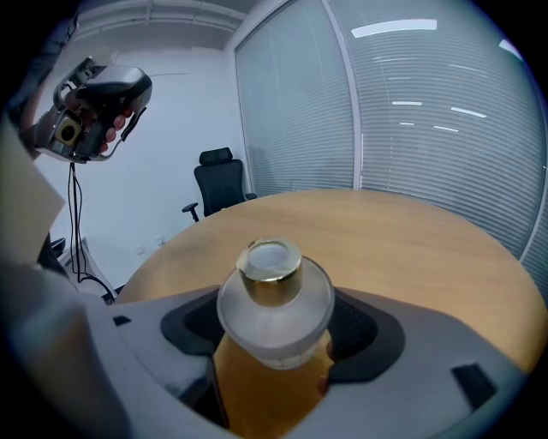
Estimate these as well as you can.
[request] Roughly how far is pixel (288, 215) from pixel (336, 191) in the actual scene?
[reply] I'd say 15.0 inches.
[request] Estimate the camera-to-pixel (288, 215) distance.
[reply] 14.4 inches, roughly.
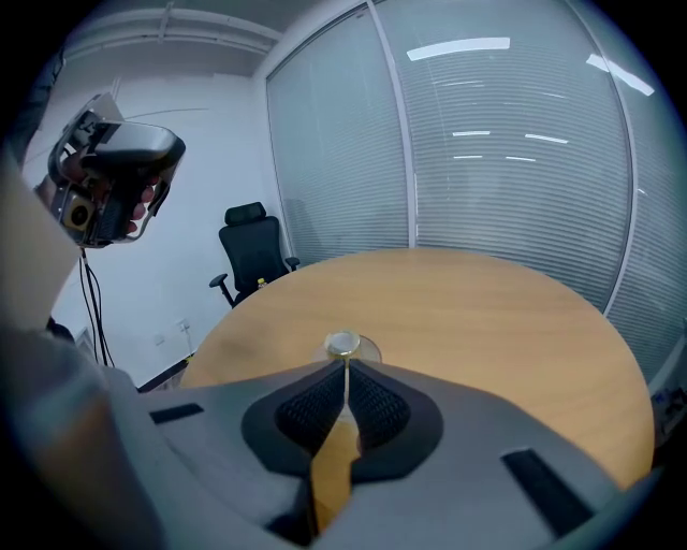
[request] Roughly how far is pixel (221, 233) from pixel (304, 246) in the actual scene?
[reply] I'd say 28.5 inches.
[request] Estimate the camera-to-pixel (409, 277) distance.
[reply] 17.8 inches, roughly.
